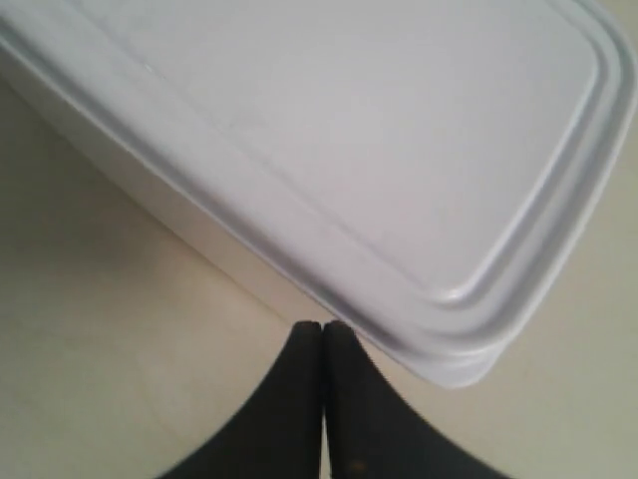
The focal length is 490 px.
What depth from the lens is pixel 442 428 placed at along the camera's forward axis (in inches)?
6.64

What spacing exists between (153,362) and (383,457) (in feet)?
0.35

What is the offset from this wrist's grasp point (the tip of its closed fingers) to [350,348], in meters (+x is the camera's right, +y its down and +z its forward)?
(0.005, -0.008, -0.020)

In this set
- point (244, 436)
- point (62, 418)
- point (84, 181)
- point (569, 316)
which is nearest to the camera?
point (244, 436)

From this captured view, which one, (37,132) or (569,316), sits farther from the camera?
(569,316)

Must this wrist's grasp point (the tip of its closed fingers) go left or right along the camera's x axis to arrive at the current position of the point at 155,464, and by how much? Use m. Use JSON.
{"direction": "left", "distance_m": 0.048}

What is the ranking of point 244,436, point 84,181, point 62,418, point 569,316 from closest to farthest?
point 244,436 → point 62,418 → point 84,181 → point 569,316

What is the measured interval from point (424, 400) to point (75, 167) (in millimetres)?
142

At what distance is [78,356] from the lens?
0.15 meters

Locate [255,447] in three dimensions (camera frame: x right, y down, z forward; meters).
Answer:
(-0.008, 0.031, 0.067)

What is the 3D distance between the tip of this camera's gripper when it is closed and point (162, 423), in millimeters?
60

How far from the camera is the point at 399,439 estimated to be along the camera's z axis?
0.07 metres

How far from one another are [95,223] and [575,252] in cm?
18.7

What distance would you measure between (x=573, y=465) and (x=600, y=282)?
73 mm

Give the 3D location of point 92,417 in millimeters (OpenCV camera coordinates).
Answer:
(-65, 56, 142)

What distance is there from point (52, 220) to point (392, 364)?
12.2cm

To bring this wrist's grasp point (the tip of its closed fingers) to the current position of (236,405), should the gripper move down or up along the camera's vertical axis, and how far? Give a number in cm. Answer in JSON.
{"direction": "down", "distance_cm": 2.4}

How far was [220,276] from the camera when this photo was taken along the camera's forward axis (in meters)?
0.17

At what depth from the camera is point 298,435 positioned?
2.76 inches

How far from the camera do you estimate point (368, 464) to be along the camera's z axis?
0.06 m

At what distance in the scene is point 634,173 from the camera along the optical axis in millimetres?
233

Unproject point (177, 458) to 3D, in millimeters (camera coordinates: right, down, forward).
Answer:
(-41, 70, 145)

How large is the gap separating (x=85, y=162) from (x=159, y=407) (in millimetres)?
84

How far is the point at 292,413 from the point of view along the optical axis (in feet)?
0.25

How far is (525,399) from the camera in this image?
0.18 meters

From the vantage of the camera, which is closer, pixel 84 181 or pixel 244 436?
pixel 244 436

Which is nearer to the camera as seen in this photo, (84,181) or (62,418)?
(62,418)
